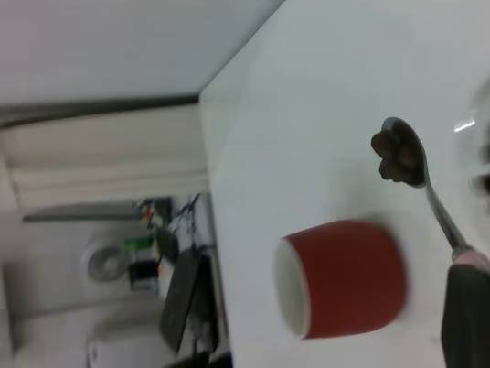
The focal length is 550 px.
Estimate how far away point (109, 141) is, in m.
1.053
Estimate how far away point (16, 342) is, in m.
2.915
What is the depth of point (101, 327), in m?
3.043
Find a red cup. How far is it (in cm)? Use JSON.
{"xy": [340, 269], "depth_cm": 41.6}
